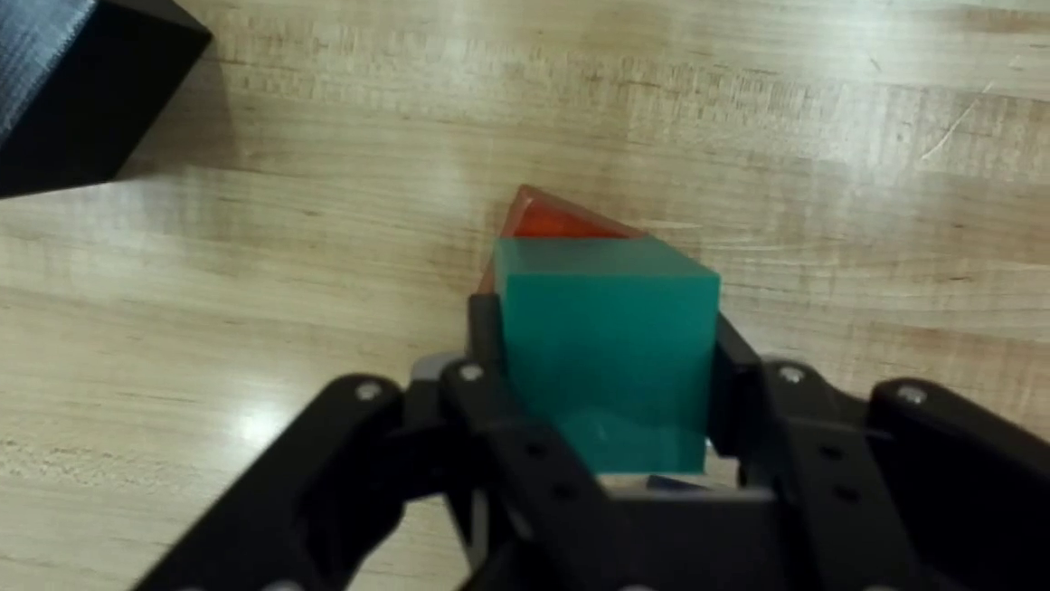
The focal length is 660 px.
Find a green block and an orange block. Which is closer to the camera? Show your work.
Green block: at (610, 302), depth ≈ 13.9 cm
Orange block: at (545, 216), depth ≈ 21.6 cm
Depths: 13.9 < 21.6
Answer: green block
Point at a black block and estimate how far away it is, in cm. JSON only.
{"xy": [47, 49], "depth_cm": 16.3}
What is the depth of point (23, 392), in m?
0.259
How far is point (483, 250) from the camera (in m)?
0.238
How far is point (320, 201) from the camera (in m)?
0.237
